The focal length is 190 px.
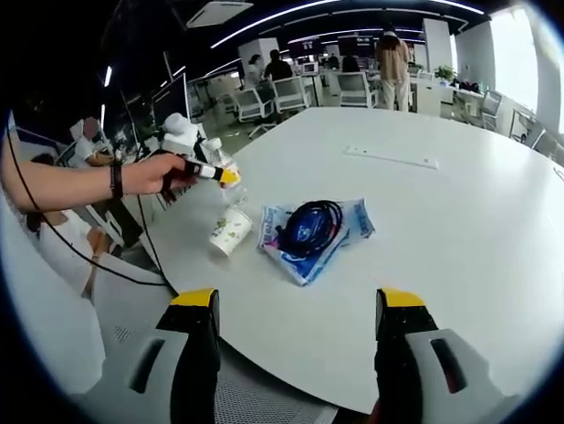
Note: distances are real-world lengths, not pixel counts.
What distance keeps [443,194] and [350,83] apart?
2.431m

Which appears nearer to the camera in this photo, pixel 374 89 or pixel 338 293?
pixel 338 293

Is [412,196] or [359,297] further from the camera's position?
[412,196]

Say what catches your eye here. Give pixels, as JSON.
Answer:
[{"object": "coiled black cable", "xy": [310, 230]}]

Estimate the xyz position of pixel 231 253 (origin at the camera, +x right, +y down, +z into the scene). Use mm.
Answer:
(-100, 82, 367)

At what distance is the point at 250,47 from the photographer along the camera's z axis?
4108 millimetres

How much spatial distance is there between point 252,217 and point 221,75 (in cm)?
599.7

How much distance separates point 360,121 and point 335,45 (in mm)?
3113

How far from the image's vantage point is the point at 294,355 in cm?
20.3

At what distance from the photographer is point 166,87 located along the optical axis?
0.526 meters

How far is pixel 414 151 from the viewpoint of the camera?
0.479m

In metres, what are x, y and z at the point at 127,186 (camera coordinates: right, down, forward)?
(-0.269, -0.040, 0.253)

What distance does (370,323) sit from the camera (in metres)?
0.209

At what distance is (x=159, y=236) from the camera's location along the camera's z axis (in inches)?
18.59

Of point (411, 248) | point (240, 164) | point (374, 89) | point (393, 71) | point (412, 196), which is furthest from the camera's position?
point (374, 89)

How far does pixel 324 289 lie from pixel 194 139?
0.348 m

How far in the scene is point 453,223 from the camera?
0.878ft

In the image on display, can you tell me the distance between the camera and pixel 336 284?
0.879ft
